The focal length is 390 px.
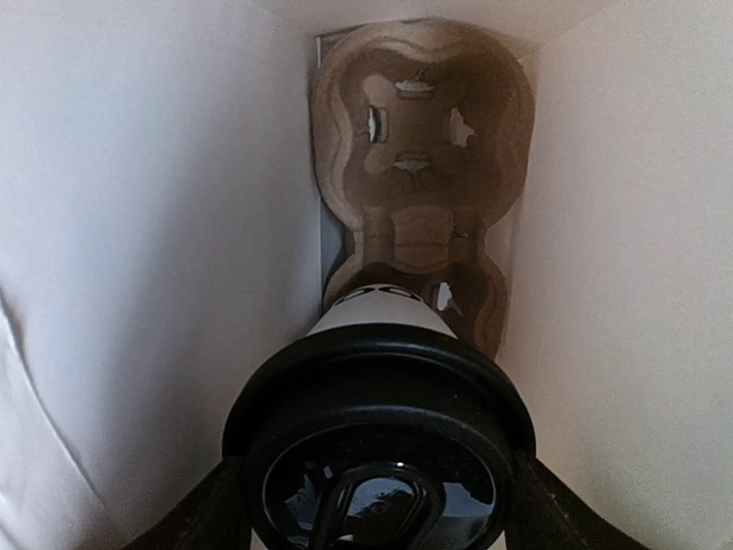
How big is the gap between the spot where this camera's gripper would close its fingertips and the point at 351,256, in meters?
0.128

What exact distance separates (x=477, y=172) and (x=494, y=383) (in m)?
0.130

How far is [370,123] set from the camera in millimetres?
181

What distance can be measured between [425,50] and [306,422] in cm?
16.9

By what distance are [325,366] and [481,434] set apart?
0.126 feet

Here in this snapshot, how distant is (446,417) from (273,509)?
0.048 metres

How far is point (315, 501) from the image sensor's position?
8.0 centimetres

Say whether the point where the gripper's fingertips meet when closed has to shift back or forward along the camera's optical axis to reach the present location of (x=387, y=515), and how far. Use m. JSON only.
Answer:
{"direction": "back", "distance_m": 0.025}

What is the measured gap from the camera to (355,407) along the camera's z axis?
7.4 cm

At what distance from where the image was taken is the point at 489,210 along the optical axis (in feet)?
0.637

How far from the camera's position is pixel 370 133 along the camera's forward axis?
0.600ft

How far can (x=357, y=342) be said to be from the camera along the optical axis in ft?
0.287

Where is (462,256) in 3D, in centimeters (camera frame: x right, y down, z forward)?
(4.7, -0.8, 20.0)

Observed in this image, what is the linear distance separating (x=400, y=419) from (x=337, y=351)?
2.2 cm

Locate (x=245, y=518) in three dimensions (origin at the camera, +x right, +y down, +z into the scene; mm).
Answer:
(-31, 61, 80)

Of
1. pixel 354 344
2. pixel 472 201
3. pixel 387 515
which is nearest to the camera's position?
pixel 387 515

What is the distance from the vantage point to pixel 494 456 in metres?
0.075

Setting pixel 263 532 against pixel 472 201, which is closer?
pixel 263 532

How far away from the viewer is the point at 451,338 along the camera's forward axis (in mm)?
90

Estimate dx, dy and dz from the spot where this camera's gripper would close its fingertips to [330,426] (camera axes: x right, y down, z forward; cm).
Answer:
(-1.0, -2.3, -1.8)

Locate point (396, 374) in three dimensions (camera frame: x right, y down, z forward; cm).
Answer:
(0.5, 2.2, 8.4)

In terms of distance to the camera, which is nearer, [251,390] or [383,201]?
[251,390]

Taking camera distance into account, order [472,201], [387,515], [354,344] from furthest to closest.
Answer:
[472,201], [354,344], [387,515]

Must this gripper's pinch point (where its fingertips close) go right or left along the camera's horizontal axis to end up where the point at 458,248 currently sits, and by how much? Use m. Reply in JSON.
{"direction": "right", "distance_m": 0.043}

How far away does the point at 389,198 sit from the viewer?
0.193 metres

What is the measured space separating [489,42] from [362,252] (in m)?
0.127
